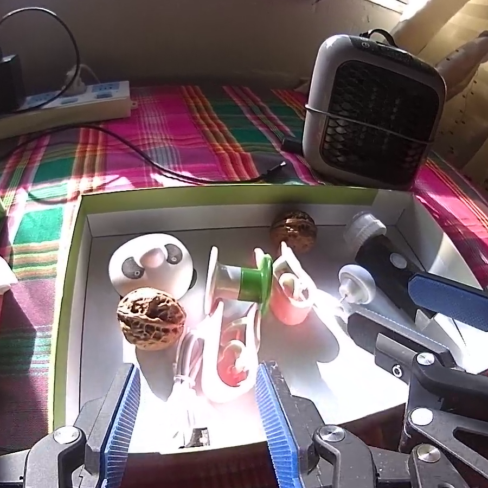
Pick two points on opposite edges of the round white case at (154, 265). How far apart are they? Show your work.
Real size ≈ 4.5 cm
Edge pixels: (109, 261), (194, 269)
Apparent size = √((194 - 109)² + (269 - 261)²) = 85 px
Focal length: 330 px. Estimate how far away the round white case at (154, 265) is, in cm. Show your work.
Depth = focal length × real size / apparent size = 330 × 4.5 / 85 = 17.5 cm
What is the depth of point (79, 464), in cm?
7.3
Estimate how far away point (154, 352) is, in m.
0.159
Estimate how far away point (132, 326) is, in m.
0.145
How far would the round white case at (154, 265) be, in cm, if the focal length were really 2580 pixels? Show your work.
Depth = focal length × real size / apparent size = 2580 × 4.5 / 85 = 136.6 cm
